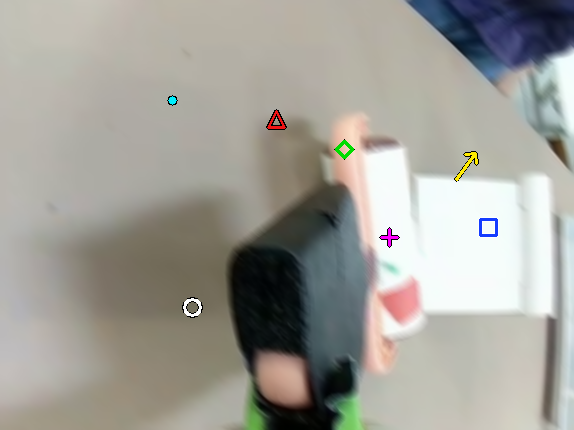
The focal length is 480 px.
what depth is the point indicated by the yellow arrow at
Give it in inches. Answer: 18.0 inches
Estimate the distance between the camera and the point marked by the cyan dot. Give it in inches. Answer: 8.0 inches
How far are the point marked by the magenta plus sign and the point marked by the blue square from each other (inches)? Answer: 5.8 inches
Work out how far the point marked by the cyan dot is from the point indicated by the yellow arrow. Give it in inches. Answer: 13.7 inches
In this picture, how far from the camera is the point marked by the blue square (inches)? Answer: 13.4 inches
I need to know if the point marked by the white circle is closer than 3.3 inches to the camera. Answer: No
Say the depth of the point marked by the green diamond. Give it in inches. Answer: 8.6 inches
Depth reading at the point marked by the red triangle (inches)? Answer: 9.9 inches
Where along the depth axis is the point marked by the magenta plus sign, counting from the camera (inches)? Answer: 9.2 inches
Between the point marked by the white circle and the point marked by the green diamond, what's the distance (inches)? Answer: 3.9 inches
